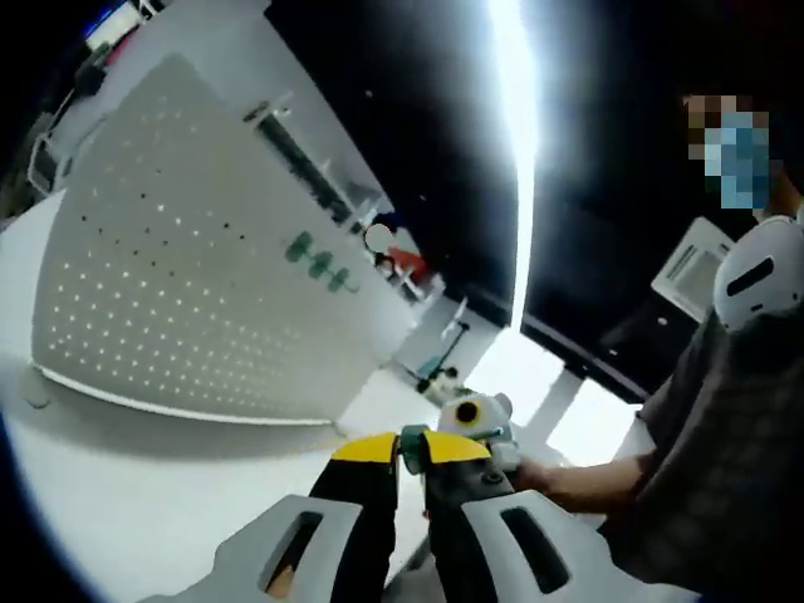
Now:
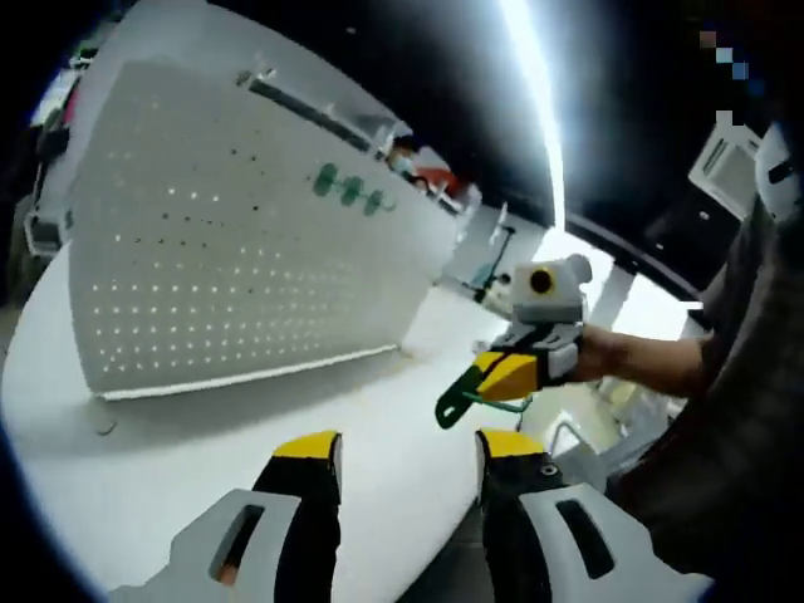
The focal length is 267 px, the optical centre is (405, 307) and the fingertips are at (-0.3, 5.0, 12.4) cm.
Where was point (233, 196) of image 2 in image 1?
[211, 237]
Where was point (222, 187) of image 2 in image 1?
[205, 224]
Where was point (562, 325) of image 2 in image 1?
[491, 438]
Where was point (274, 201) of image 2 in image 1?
[247, 255]
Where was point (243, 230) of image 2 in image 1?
[211, 273]
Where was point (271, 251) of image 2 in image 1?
[232, 302]
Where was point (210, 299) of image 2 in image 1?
[164, 327]
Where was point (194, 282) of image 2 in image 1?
[153, 304]
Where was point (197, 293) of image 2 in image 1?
[154, 316]
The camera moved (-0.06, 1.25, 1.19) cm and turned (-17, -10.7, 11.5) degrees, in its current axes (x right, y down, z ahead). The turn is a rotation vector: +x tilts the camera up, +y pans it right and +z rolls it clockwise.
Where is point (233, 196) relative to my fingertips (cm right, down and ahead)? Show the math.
Match in image 1: (211, 237)
Lens distortion: too large to triangulate
Depth ≈ 22.1 cm
Right of the camera ≈ -18.2 cm
Down from the camera ≈ -11.6 cm
From the fingertips = (right, down, depth) - fingertips = (-18.2, -11.6, 22.1) - (-0.3, 5.0, 12.4) = (-17.9, -16.6, 9.7) cm
Between the fingers? no
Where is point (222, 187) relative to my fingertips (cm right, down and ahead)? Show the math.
Match in image 1: (205, 224)
Lens distortion: too large to triangulate
Depth ≈ 20.6 cm
Right of the camera ≈ -18.7 cm
Down from the camera ≈ -12.2 cm
From the fingertips = (right, down, depth) - fingertips = (-18.7, -12.2, 20.6) - (-0.3, 5.0, 12.4) = (-18.4, -17.2, 8.2) cm
Between the fingers? no
